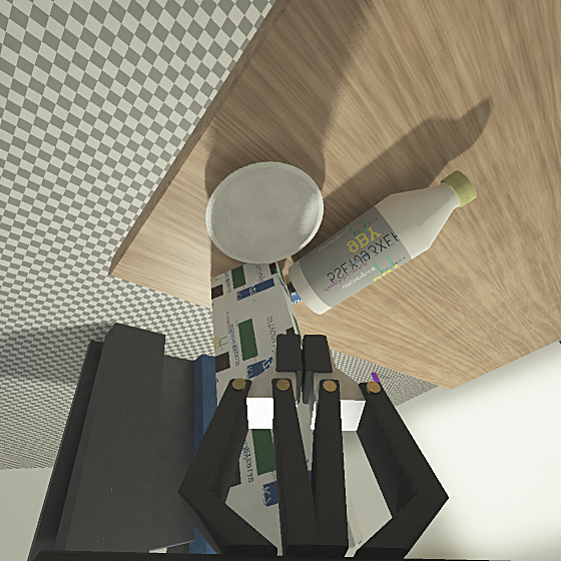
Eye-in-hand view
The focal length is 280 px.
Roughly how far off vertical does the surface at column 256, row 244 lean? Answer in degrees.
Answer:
50
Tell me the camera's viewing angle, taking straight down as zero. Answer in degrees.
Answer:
48
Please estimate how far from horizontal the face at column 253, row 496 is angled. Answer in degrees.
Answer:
90
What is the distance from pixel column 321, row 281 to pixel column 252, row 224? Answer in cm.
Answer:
8.5
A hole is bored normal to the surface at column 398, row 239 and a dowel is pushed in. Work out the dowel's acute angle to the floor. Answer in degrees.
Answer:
56
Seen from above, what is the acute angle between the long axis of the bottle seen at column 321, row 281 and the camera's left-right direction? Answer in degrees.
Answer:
38
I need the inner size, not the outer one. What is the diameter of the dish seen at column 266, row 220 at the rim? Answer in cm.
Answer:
9.5
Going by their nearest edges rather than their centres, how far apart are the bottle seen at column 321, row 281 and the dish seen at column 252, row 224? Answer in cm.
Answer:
1.3
